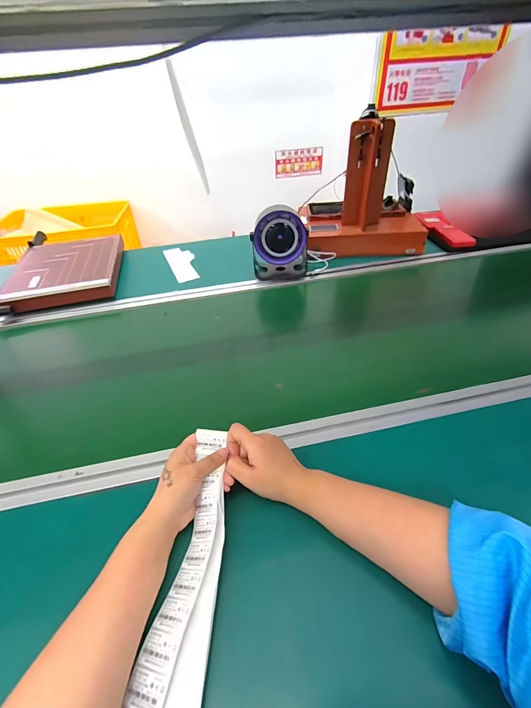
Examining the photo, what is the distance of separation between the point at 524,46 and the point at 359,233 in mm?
915

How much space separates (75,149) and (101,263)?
1.229 meters

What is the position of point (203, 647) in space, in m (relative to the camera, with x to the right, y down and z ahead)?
(-0.054, 0.255, 0.286)

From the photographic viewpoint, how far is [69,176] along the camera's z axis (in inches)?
65.90

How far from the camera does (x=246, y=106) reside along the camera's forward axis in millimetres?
1720

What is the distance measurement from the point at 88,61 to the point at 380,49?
1430 millimetres

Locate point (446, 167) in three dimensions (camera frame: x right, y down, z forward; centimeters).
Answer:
(90.2, -93.1, 164.0)

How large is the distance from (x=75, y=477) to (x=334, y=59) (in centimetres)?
194.1

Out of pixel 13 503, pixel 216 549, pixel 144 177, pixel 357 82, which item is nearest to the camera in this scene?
pixel 216 549

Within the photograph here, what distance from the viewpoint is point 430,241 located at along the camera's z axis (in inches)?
35.97

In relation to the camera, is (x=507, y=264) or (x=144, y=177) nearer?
(x=507, y=264)

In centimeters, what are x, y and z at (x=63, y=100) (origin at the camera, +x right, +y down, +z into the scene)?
(-91.8, -115.0, 149.2)

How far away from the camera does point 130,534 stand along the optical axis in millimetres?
330

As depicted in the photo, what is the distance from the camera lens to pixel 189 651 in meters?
0.284

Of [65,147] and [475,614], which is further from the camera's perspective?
[65,147]

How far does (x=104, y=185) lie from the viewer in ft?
5.696

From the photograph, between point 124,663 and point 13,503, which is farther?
point 13,503

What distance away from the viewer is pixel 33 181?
1.642 meters

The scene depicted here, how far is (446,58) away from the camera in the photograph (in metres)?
1.420

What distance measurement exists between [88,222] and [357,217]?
1.590 meters

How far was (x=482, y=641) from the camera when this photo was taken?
251 mm

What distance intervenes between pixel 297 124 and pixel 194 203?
697 mm

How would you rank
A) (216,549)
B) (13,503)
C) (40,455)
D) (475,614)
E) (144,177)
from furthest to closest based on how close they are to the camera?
1. (144,177)
2. (40,455)
3. (13,503)
4. (216,549)
5. (475,614)
